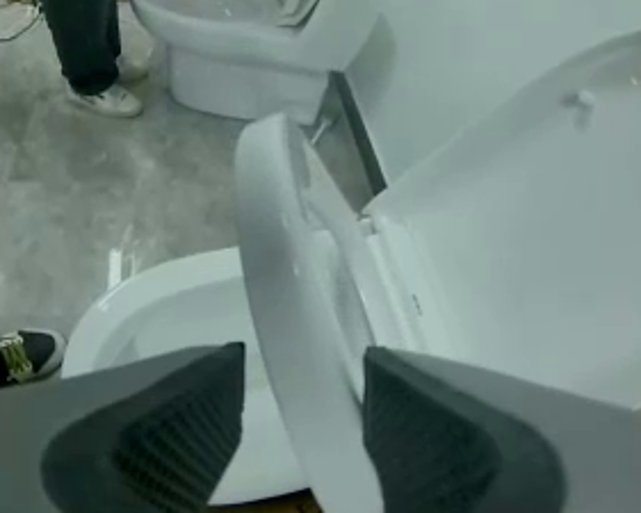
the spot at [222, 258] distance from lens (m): 0.498
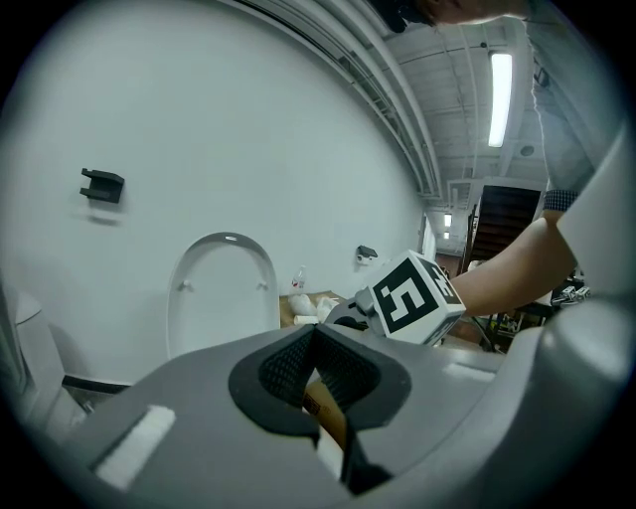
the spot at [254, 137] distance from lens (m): 0.614
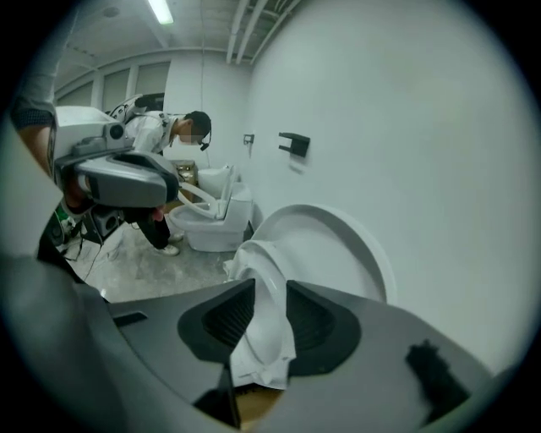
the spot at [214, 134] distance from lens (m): 2.085
